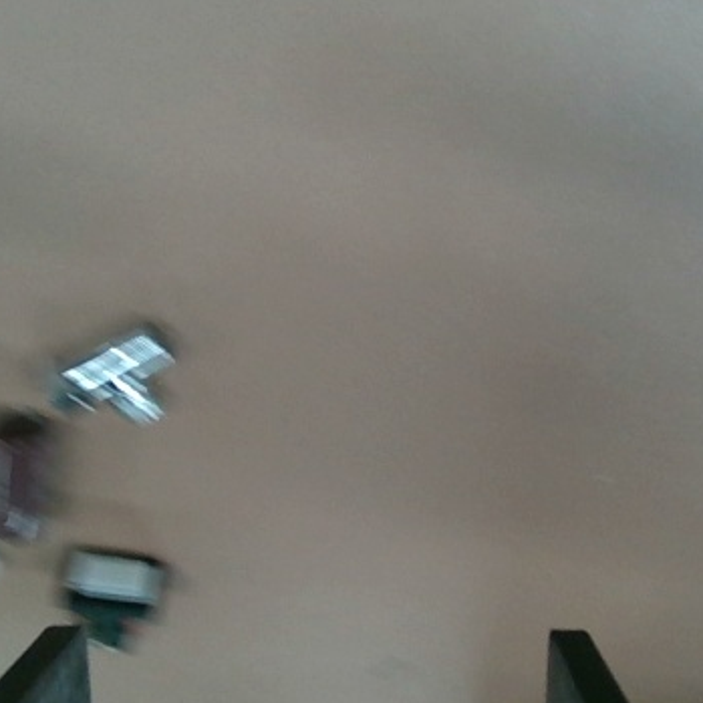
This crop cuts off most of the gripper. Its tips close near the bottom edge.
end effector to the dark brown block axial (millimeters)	205
